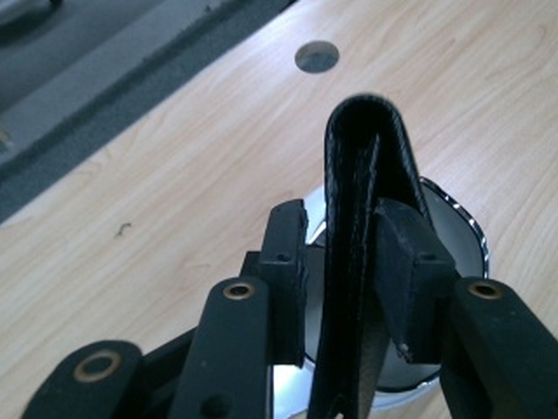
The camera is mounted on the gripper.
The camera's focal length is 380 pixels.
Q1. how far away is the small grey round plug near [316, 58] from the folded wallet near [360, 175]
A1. The estimated distance from the small grey round plug near [316, 58] to the folded wallet near [360, 175] is 362 mm.

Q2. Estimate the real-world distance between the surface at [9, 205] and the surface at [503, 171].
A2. The surface at [503, 171] lies at a distance from the surface at [9, 205] of about 1265 mm.

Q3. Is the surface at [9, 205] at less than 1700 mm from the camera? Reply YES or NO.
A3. YES

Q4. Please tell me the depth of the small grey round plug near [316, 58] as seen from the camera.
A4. The estimated depth of the small grey round plug near [316, 58] from the camera is 414 mm.

